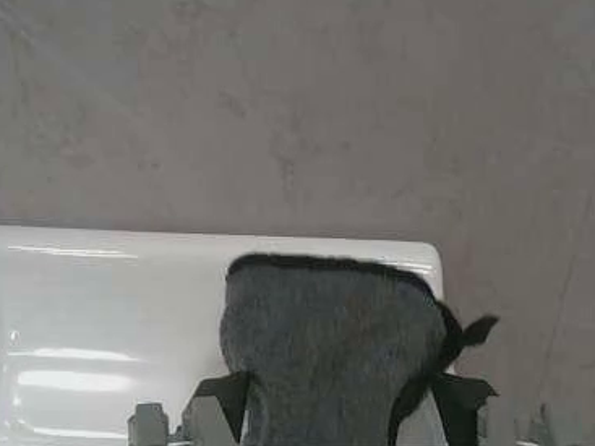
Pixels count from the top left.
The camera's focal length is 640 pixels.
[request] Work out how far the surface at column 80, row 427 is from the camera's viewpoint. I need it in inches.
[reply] 11.3 in
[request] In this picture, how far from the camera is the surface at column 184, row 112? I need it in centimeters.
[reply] 30.3 cm
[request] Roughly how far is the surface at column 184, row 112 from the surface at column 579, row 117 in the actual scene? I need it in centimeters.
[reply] 19.1 cm
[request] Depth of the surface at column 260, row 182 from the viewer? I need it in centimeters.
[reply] 31.9 cm
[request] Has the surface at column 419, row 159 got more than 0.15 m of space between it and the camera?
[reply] Yes
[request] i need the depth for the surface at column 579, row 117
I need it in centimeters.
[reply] 30.5 cm
